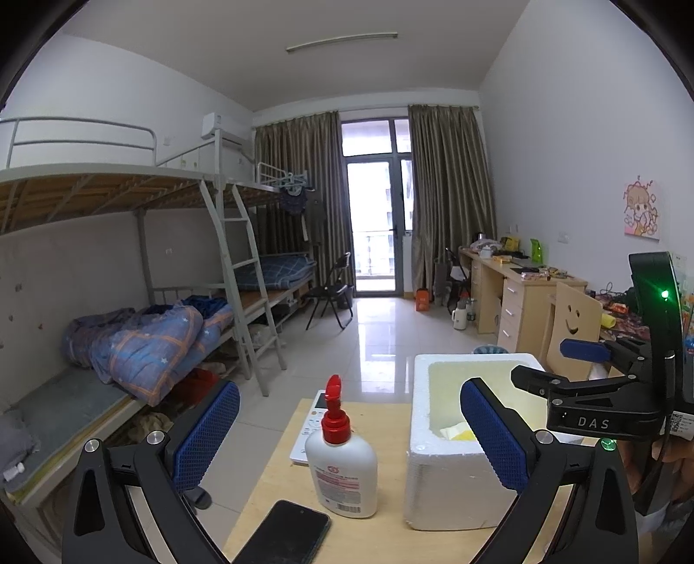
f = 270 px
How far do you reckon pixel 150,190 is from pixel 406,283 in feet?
Around 10.5 ft, point to point.
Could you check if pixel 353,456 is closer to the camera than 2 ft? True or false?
true
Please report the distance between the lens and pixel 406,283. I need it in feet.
Around 11.9 ft.
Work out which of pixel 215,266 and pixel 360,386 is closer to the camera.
Pixel 360,386 is closer to the camera.
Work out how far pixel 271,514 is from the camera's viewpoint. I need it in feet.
About 0.8 ft from the camera.
